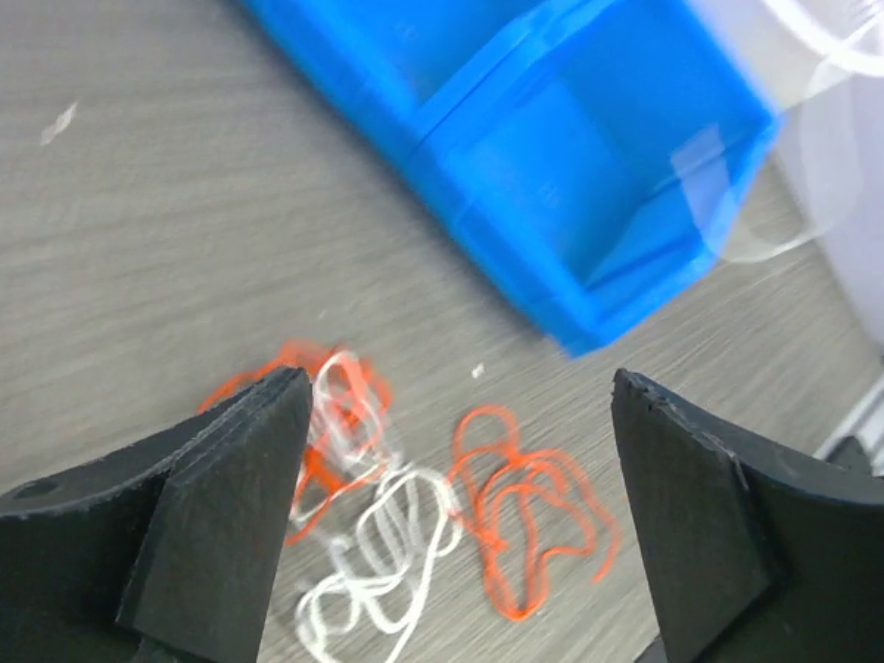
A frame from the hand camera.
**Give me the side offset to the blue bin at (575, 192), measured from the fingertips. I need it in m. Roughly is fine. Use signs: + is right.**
0.08

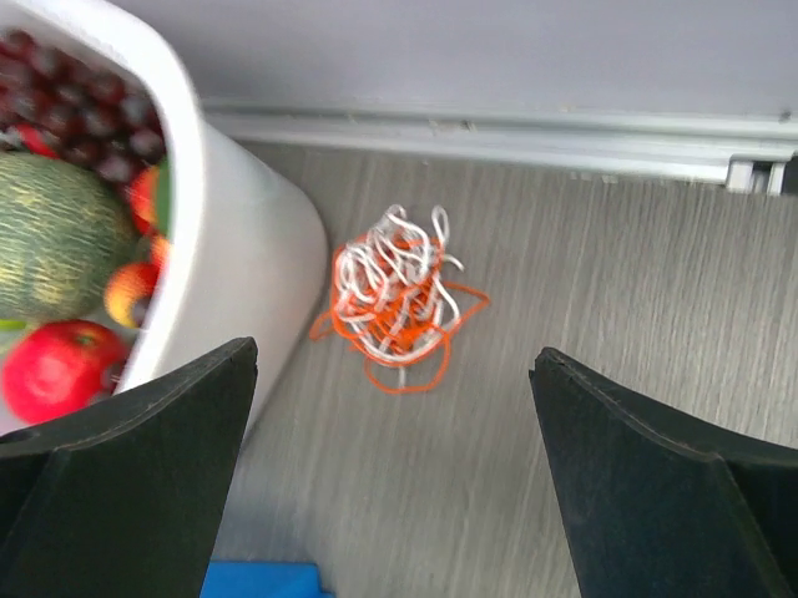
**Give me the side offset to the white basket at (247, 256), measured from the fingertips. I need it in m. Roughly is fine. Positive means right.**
-0.07

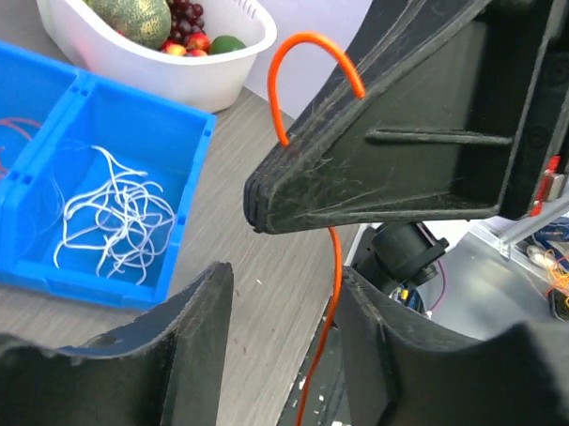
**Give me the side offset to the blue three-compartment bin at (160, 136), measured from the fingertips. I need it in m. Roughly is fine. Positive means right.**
-0.17

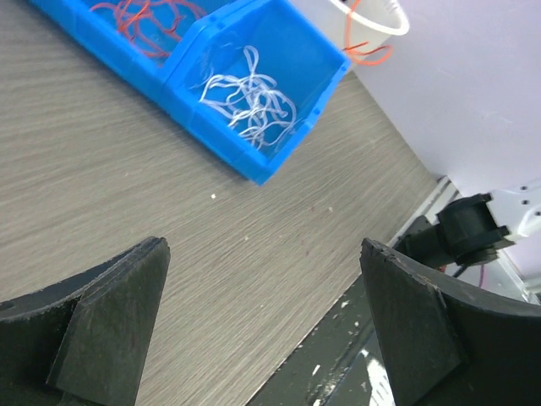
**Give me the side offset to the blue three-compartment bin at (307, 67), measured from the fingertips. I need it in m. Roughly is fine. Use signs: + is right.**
0.06

